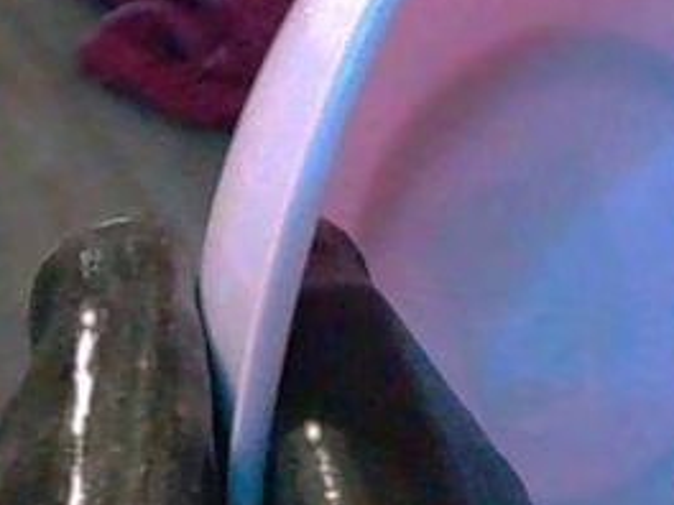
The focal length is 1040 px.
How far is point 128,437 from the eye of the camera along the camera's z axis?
0.202 feet

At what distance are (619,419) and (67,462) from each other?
94mm

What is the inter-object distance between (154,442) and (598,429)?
0.289 ft

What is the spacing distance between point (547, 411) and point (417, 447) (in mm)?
73

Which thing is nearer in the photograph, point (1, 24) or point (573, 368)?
point (573, 368)

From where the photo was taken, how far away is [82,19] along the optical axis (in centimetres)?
27.5

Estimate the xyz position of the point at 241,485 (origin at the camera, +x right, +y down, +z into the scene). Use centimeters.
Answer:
(-0.6, 1.5, 6.5)

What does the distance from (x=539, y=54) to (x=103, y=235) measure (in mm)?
65

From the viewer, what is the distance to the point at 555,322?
0.435 feet

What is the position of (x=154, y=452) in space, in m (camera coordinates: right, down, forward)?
(-0.011, 0.012, 0.061)

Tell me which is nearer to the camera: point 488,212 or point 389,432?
point 389,432

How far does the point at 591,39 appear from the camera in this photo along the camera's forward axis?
12.7 cm

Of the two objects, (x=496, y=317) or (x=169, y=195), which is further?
(x=169, y=195)

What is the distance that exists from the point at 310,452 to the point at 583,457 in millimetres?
82

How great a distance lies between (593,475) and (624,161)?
4.0 centimetres

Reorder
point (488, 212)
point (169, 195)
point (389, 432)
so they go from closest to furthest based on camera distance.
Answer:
point (389, 432) < point (488, 212) < point (169, 195)

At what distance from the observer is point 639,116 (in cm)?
13.2

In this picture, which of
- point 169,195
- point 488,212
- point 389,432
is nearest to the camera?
point 389,432

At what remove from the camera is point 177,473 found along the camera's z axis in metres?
0.06

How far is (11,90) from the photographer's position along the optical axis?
236 mm

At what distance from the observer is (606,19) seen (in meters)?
0.13

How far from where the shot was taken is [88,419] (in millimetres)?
62

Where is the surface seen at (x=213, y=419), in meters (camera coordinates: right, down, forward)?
(-0.008, 0.011, 0.068)
